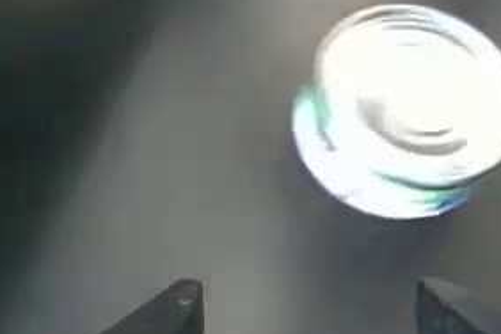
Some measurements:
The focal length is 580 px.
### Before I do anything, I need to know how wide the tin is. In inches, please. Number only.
3.4

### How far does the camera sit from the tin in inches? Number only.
8.2

